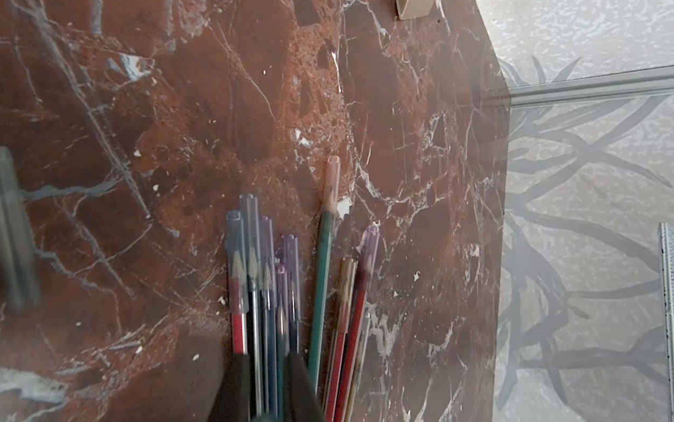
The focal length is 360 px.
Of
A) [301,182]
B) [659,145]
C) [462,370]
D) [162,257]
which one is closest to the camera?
[162,257]

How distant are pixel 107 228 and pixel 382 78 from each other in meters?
0.25

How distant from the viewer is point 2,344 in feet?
0.32

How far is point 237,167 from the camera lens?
177 millimetres

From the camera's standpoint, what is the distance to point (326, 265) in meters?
0.24

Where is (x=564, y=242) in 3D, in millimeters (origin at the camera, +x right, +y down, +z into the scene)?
(408, 46, 778)

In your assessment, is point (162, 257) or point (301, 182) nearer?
point (162, 257)

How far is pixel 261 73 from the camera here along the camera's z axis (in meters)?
0.19

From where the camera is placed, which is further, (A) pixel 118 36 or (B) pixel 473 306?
(B) pixel 473 306

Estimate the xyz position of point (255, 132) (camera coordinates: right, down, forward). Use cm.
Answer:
(-4.4, -4.0, 18.7)

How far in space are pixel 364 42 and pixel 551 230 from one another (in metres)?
0.65

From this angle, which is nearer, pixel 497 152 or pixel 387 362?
pixel 387 362

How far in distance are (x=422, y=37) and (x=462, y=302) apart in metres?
0.33

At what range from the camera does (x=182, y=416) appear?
0.523 ft

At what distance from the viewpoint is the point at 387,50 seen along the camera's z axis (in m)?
0.32

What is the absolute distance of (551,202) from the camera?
2.622 feet

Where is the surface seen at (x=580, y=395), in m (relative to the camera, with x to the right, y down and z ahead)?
(0.385, 0.276, 0.723)

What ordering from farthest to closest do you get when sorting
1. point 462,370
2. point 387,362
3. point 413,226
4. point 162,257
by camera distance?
point 462,370
point 413,226
point 387,362
point 162,257

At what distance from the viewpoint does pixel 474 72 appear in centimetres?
56.3

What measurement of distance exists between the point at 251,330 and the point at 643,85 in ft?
2.81

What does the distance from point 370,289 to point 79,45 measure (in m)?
0.26

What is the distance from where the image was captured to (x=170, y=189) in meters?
0.14

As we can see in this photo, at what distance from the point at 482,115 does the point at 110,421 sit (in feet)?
2.02
